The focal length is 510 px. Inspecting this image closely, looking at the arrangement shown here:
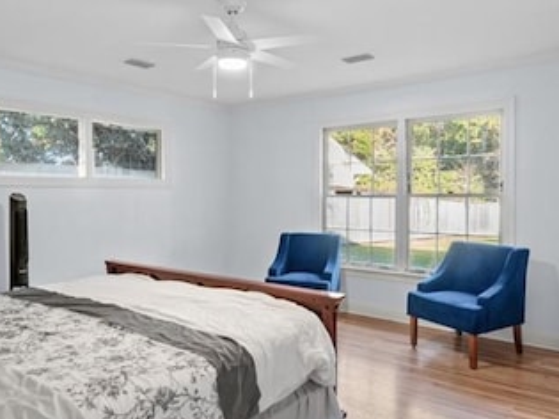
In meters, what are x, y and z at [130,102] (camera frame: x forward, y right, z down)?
(5.26, -1.56, -1.13)

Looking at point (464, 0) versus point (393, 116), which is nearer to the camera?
point (464, 0)

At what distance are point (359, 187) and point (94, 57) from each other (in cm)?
297

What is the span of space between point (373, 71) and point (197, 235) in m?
2.75

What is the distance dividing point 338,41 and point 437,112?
1601 millimetres

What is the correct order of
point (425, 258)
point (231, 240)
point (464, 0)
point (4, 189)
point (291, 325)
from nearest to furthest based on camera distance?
point (291, 325) → point (464, 0) → point (4, 189) → point (425, 258) → point (231, 240)

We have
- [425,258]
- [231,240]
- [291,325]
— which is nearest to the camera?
[291,325]

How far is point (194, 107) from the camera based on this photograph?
595cm

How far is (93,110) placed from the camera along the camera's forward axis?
4.92m

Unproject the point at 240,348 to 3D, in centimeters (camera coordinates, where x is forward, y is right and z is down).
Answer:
(213, -16, 57)

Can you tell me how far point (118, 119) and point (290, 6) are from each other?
2713 millimetres

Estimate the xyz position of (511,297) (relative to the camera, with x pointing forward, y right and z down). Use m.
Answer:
(4.11, 1.81, 0.68)

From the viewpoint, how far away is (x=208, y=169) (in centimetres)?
620

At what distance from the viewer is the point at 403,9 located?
125 inches

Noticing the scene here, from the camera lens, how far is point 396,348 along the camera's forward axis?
438 centimetres

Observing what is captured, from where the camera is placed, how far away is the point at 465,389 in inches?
138

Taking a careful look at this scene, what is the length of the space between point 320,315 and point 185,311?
703 mm

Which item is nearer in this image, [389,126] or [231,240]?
[389,126]

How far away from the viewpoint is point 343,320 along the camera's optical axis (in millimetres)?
5369

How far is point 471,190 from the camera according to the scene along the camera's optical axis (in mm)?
4852

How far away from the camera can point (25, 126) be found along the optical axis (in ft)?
14.6

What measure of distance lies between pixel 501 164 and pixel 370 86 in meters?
1.51

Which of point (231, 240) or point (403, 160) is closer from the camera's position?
point (403, 160)
